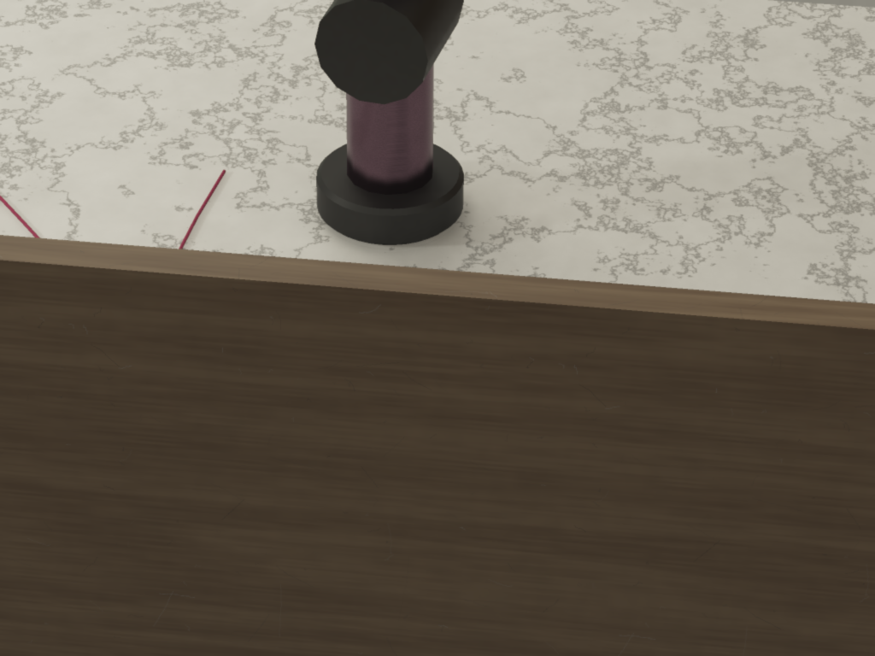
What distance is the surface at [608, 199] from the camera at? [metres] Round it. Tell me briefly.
Roughly 2.4 meters from the viewpoint.
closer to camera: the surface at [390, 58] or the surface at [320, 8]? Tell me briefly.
The surface at [390, 58] is nearer the lens.
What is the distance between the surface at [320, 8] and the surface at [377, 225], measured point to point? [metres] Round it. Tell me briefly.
Straight line: 0.4 meters.
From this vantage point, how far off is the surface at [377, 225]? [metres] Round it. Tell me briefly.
Around 2.3 meters.
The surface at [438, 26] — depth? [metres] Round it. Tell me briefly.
The camera is 2.2 meters from the surface at [438, 26].
